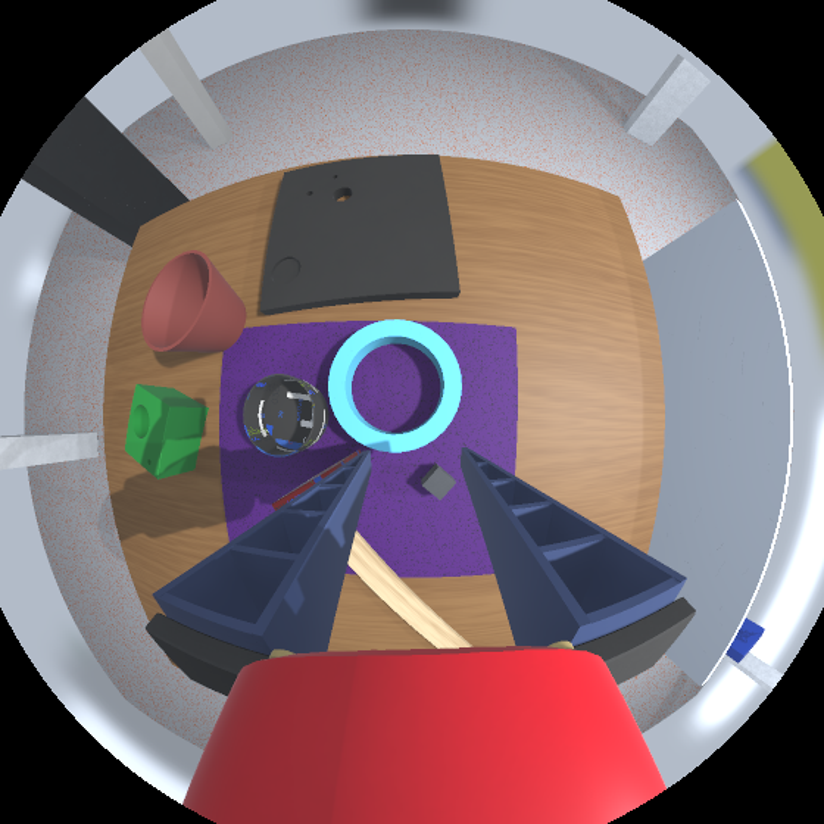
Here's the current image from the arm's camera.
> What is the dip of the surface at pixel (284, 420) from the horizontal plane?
0°
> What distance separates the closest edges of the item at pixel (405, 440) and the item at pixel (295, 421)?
0.3 inches
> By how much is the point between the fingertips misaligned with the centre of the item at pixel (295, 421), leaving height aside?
4.1 inches
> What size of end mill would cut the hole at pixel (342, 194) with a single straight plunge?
0.8 inches
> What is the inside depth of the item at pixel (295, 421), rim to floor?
1.3 inches
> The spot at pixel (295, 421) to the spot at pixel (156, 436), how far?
5.4 inches
